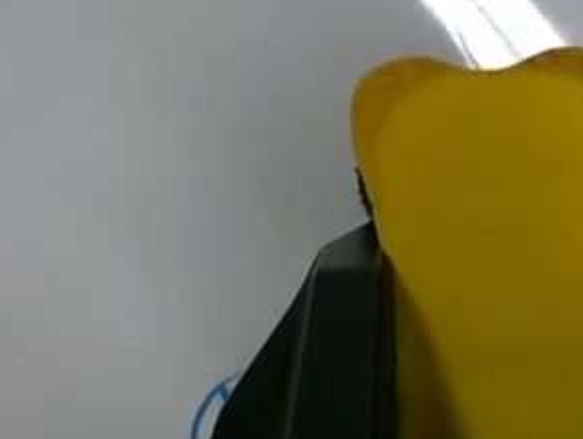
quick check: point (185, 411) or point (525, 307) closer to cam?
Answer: Point (525, 307) is closer to the camera.
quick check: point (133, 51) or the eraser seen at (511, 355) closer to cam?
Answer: The eraser seen at (511, 355) is closer to the camera.
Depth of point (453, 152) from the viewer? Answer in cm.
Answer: Depth: 8.5 cm.
